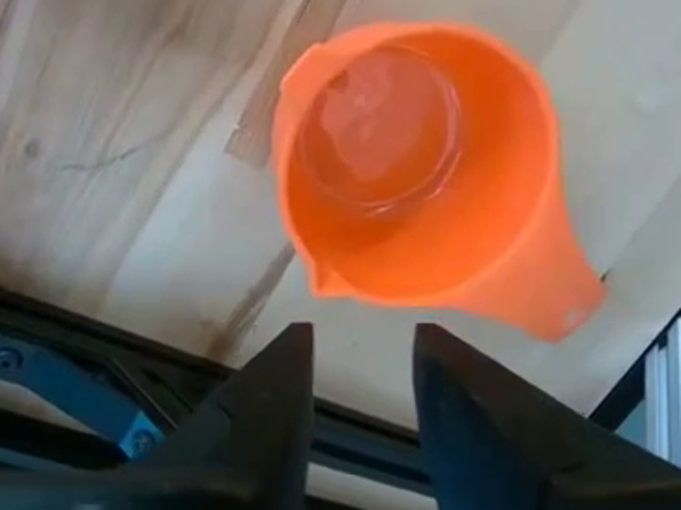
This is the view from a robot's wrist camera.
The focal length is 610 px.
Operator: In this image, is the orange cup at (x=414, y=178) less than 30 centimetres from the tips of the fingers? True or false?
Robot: true
